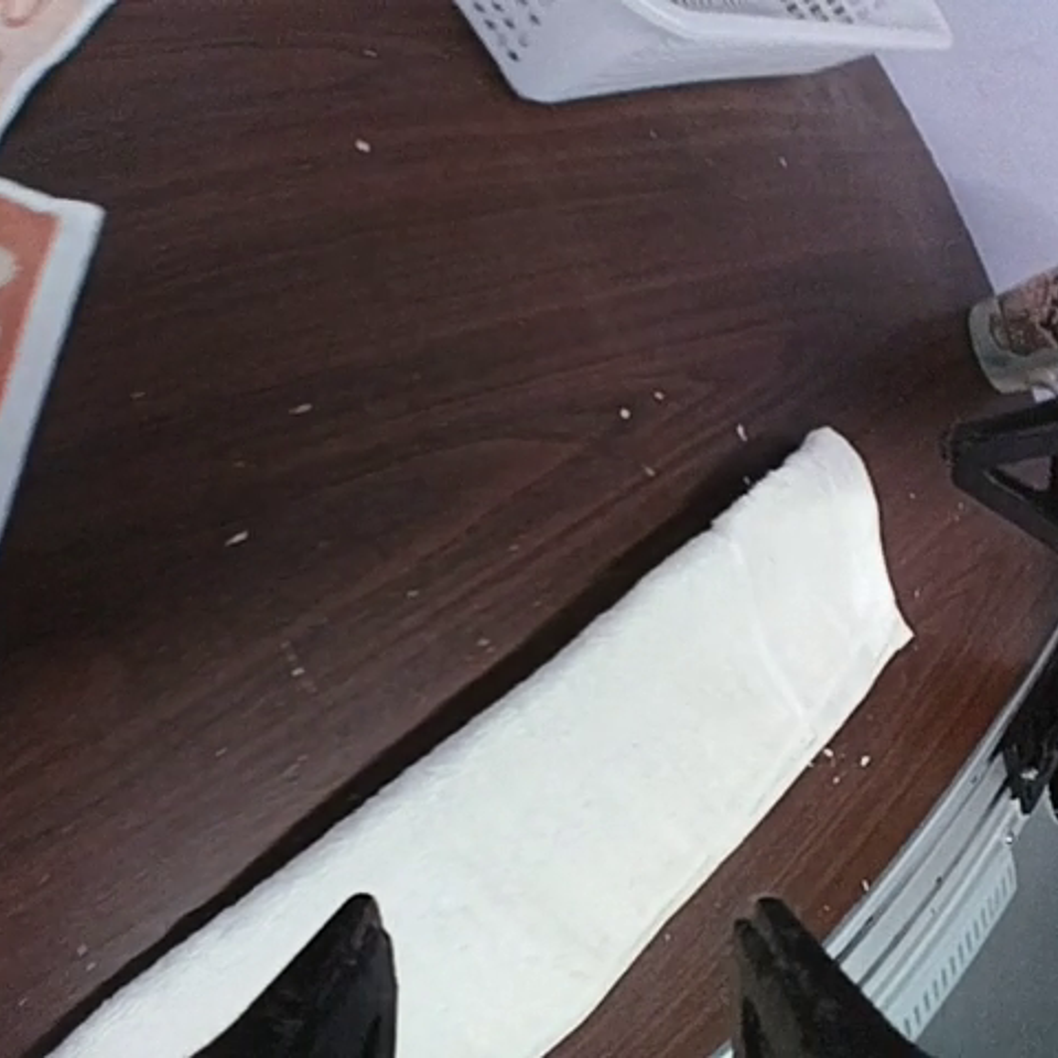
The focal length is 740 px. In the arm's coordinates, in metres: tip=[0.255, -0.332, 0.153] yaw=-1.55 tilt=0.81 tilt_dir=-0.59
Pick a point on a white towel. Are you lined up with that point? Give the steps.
White towel: at (538, 847)
Where the gripper would land if lowered straight down: (322, 801)
Offset right in the image ~ 0.075 m
Offset up in the image ~ -0.018 m
Image right, in the arm's axes = (cos(yaw), sin(yaw)) = (cos(-1.55), sin(-1.55)) = (0.021, -1.000)
Image up, in the arm's axes = (-sin(yaw), cos(yaw)) = (1.000, 0.021)
Move = offset right * image right + offset up * image up = 0.075 * (0.021, -1.000) + (-0.018) * (1.000, 0.021) = (-0.016, -0.075) m
Goal = tip + move = (0.255, -0.332) + (-0.016, -0.075) = (0.239, -0.407) m
Length of the move = sqrt((-0.016)**2 + (-0.075)**2) = 0.077 m
Lined up (within 0.02 m)? 0.077 >= 0.02, so no
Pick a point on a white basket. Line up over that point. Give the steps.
White basket: at (563, 49)
Where the gripper would land if lowered straight down: (322, 801)
Offset right in the image ~ 0.053 m
Offset up in the image ~ 0.282 m
Image right, in the arm's axes = (cos(yaw), sin(yaw)) = (cos(-1.55), sin(-1.55)) = (0.021, -1.000)
Image up, in the arm's axes = (-sin(yaw), cos(yaw)) = (1.000, 0.021)
Move = offset right * image right + offset up * image up = 0.053 * (0.021, -1.000) + 0.282 * (1.000, 0.021) = (0.283, -0.047) m
Goal = tip + move = (0.255, -0.332) + (0.283, -0.047) = (0.538, -0.379) m
Length of the move = sqrt(0.283**2 + (-0.047)**2) = 0.287 m
Lined up to begin with (within 0.02 m)? 0.287 >= 0.02, so no
